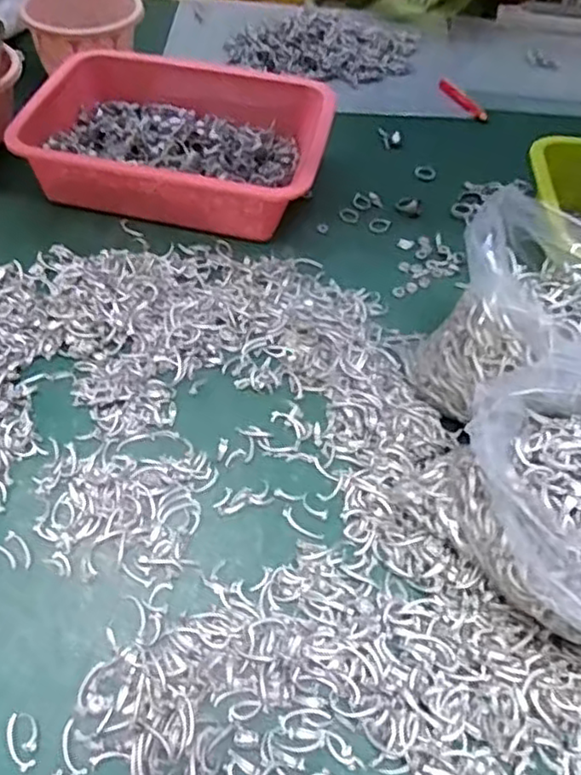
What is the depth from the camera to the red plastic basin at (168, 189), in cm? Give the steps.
Edges: (13, 118), (317, 176)
True size across the line of sight ≈ 33.0 cm
Apparent size = √((317 − 13)² + (176 − 118)²) = 309 px
Focal length ≈ 680 px
Depth = focal length × true size ÷ apparent size = 680 × 33.0 ÷ 309 = 72.6 cm
